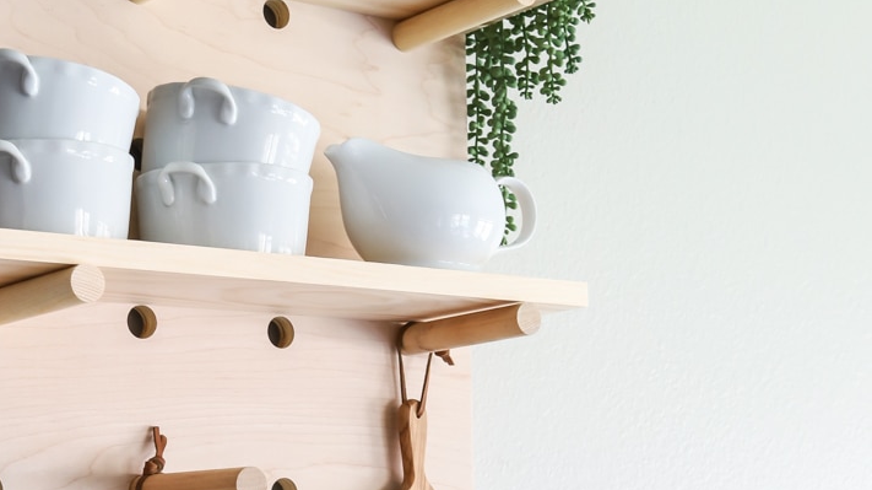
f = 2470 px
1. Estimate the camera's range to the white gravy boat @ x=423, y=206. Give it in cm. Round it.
185 cm
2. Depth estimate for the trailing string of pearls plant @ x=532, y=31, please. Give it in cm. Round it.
204 cm
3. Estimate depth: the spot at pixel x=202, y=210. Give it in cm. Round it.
178 cm
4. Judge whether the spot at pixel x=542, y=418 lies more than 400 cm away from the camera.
No
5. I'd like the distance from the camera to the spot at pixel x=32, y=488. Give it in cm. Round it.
185 cm
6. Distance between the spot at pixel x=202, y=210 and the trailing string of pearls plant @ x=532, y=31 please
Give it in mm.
412 mm
